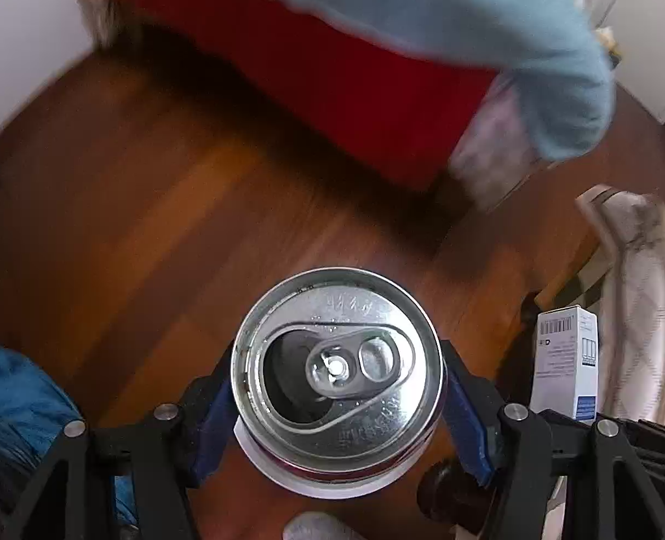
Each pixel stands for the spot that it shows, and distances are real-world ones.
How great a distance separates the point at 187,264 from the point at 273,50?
1.663 ft

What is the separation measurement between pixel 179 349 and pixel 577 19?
0.943m

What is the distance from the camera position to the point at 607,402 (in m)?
0.278

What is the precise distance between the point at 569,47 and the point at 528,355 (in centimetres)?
65.9

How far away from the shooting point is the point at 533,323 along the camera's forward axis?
0.701 meters

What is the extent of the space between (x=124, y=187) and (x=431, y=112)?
757mm

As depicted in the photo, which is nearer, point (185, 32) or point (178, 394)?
point (178, 394)

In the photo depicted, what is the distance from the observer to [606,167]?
3.332ft

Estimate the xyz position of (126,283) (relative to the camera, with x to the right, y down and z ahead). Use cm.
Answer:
(-46.3, 3.4, 65.5)

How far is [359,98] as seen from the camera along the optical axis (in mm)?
591

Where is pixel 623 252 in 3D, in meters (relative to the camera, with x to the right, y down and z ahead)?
(0.512, -0.024, 0.426)

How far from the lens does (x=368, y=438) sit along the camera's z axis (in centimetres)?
8.5

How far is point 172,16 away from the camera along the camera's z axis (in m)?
0.673

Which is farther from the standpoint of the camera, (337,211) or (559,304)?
(337,211)

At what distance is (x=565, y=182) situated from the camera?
92.5 centimetres

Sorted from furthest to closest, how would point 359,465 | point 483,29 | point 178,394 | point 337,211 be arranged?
1. point 337,211
2. point 178,394
3. point 483,29
4. point 359,465

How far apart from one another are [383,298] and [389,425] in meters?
0.038

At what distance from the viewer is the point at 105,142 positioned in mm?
792

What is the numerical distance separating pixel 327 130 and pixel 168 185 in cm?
42.0

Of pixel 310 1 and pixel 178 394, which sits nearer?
pixel 310 1

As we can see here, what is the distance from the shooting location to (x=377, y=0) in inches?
15.41

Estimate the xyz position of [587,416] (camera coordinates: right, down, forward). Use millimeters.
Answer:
(167, 99, 158)

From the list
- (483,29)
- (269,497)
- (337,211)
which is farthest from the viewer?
(337,211)
